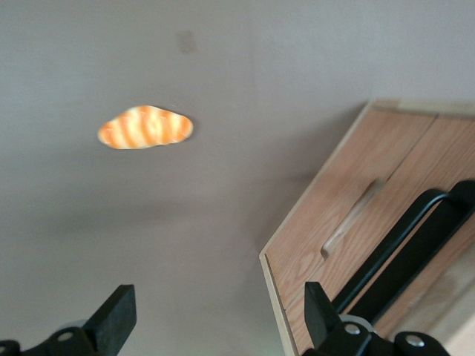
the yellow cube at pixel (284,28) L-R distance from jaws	not visible
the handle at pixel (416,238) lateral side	right
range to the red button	not in frame
